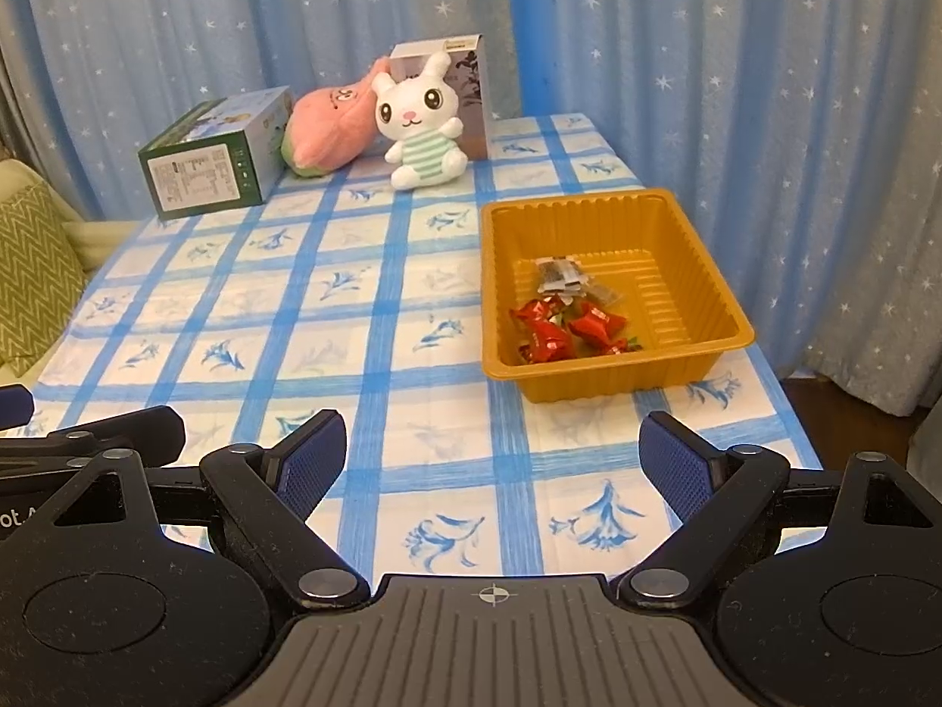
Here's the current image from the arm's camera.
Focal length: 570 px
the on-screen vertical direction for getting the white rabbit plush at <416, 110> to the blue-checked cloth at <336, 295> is down
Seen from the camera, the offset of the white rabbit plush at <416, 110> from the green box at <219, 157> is 31.8 cm to the right, 4.9 cm up and 2.3 cm back.
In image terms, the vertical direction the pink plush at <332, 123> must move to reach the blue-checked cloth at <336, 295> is down.
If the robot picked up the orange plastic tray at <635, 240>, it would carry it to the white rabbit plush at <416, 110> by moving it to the left in the frame.
